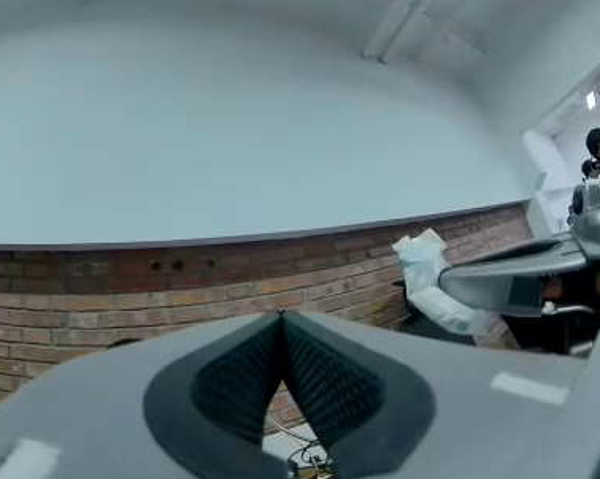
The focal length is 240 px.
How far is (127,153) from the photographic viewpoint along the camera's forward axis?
69.9cm

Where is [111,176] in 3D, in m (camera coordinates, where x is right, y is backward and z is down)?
(-0.641, -0.660, -0.194)

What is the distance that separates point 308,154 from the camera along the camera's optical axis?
1.01 meters

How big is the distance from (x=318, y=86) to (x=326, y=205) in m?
0.78

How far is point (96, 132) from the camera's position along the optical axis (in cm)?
66.1

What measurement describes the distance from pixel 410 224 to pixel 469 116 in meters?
1.82

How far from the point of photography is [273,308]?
896mm

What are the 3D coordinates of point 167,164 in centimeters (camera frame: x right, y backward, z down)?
(-47.4, -75.2, -25.9)

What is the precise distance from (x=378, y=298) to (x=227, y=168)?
0.86 m

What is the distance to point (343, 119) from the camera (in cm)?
119.0

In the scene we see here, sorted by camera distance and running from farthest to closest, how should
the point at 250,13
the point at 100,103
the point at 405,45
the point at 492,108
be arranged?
the point at 492,108 → the point at 405,45 → the point at 250,13 → the point at 100,103

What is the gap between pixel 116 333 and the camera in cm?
66.0

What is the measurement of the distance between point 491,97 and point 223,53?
11.071 ft

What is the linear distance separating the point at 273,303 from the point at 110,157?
31.66 inches

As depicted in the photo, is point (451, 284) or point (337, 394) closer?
point (337, 394)

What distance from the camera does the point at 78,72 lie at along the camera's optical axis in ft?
2.18

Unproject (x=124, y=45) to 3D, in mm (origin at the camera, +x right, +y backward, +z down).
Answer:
(-897, -786, -965)

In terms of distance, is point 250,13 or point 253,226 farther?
point 250,13

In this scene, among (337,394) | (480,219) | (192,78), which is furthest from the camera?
(480,219)

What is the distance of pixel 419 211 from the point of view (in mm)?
1182

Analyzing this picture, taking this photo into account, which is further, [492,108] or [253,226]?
[492,108]

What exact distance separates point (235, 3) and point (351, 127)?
1346mm

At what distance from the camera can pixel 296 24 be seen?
54.28 inches
